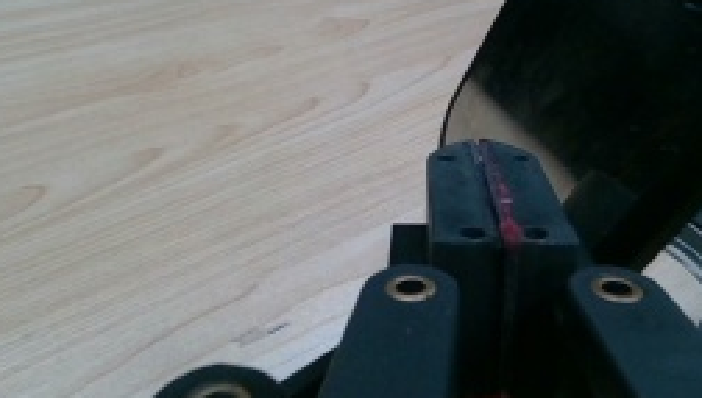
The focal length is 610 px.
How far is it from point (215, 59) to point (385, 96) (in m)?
0.10

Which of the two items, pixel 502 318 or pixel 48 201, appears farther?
pixel 48 201

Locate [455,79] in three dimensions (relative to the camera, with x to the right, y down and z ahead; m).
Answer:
(0.063, -0.071, 0.352)

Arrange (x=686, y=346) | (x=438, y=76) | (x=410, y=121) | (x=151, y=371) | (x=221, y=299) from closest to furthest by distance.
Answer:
(x=686, y=346) → (x=151, y=371) → (x=221, y=299) → (x=410, y=121) → (x=438, y=76)

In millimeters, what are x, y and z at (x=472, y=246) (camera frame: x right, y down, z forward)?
(16, 6, 79)

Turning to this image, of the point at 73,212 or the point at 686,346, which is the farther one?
the point at 73,212

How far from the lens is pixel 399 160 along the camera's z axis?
0.966ft

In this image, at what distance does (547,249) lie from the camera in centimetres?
7.6

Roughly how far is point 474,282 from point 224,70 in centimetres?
28.8

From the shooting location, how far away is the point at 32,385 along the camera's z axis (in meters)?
0.20

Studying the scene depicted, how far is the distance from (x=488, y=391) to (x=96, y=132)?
0.26m

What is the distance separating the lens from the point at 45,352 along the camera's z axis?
0.699 feet

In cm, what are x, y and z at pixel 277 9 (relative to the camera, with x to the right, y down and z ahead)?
(-4.8, -12.5, 40.0)

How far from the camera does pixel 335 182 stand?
11.05 inches

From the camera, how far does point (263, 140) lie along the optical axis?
11.77 inches

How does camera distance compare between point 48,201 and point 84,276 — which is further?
point 48,201

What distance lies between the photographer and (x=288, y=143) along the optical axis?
299mm

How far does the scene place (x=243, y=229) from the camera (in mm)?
256

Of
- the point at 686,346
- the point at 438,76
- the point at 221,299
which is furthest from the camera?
the point at 438,76

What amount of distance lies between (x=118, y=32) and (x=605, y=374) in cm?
36.4

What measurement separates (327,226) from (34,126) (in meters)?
0.15

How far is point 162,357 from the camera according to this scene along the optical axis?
8.37 inches

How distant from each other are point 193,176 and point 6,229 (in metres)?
0.07
